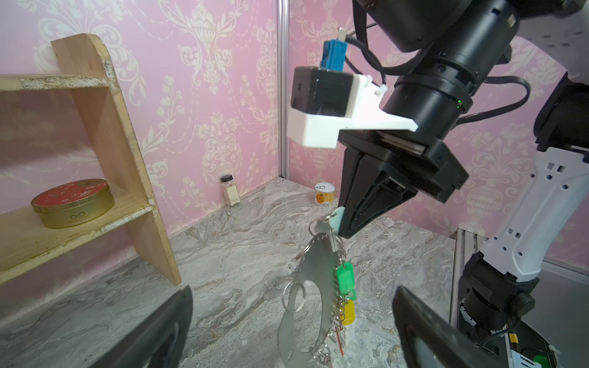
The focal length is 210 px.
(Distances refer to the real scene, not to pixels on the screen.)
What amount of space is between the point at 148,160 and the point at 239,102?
0.350m

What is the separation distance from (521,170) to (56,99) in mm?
1099

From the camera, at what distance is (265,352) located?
1.242ft

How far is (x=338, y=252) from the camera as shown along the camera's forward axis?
204 mm

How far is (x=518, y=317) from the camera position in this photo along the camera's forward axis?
34.8cm

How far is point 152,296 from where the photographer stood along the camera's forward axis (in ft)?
1.555

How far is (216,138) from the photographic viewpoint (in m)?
0.721

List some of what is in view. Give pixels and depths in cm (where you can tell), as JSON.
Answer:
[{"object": "keyring", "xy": [313, 280]}, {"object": "keys", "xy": [331, 236], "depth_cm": 20.1}]

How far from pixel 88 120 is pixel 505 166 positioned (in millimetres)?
1017

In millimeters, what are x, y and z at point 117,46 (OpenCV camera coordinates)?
(-392, -282, 463)

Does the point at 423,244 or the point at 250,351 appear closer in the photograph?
the point at 250,351

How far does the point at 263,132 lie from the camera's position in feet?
2.926

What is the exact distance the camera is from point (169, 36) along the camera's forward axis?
536 millimetres

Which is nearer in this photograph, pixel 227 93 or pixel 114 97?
pixel 114 97

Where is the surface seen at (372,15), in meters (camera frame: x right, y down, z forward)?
(0.060, -0.114, 0.153)

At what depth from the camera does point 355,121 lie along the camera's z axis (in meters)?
0.139

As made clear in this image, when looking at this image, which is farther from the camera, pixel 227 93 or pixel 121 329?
pixel 227 93

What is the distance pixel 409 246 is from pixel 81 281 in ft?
2.858
